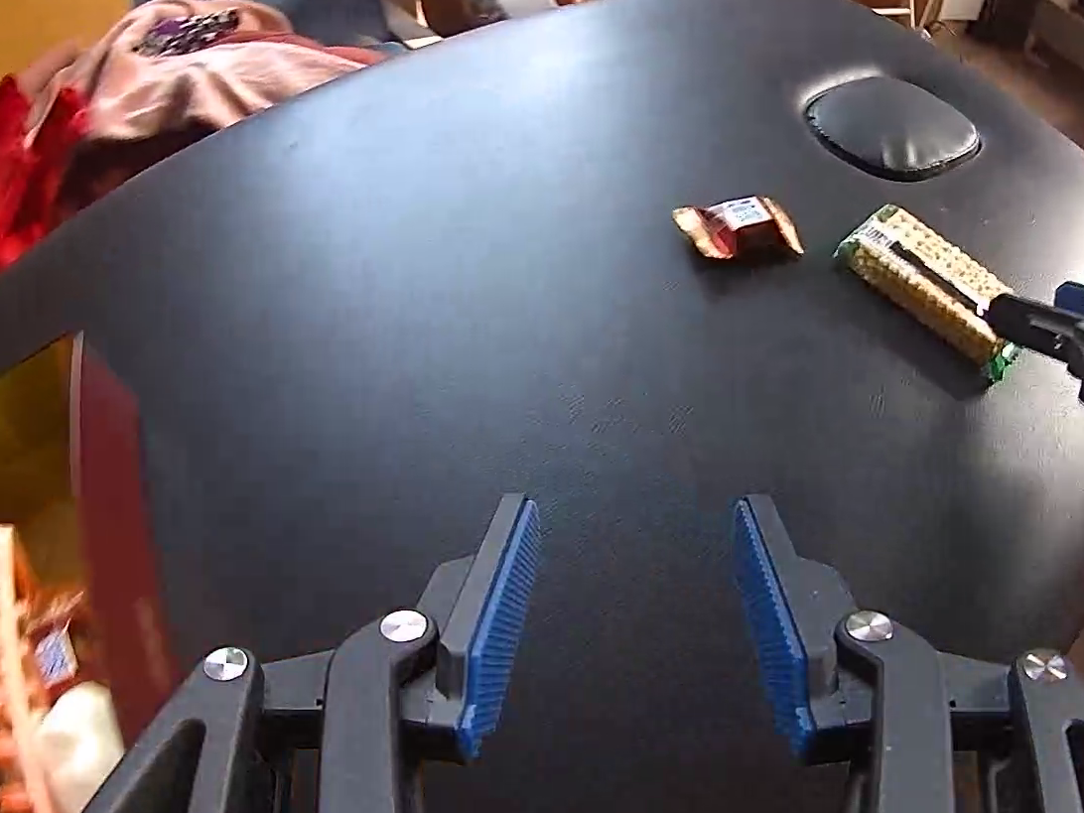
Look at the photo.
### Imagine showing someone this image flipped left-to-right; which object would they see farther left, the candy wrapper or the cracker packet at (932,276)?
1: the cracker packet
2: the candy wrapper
1

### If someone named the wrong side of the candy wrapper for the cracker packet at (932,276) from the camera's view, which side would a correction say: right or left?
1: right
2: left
1

